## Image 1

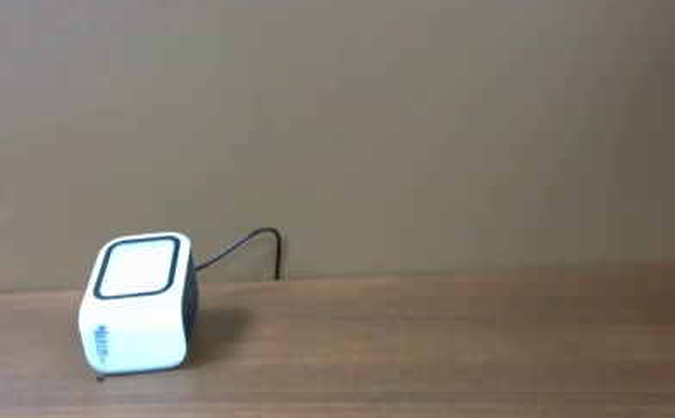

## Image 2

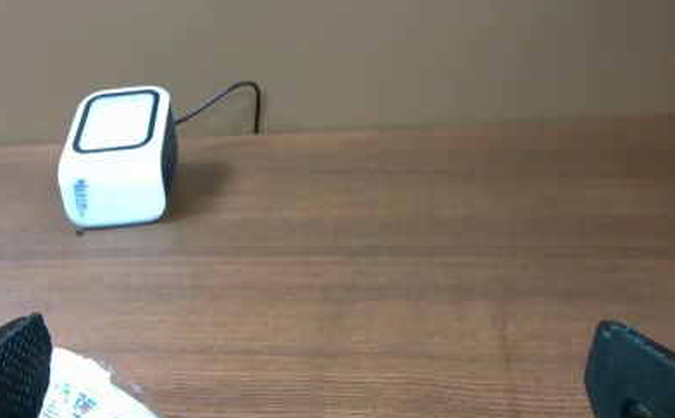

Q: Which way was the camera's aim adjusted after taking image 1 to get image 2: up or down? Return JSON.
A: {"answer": "down"}
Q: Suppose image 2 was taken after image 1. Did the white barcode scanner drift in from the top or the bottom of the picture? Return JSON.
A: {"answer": "the bottom"}
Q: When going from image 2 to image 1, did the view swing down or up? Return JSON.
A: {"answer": "up"}
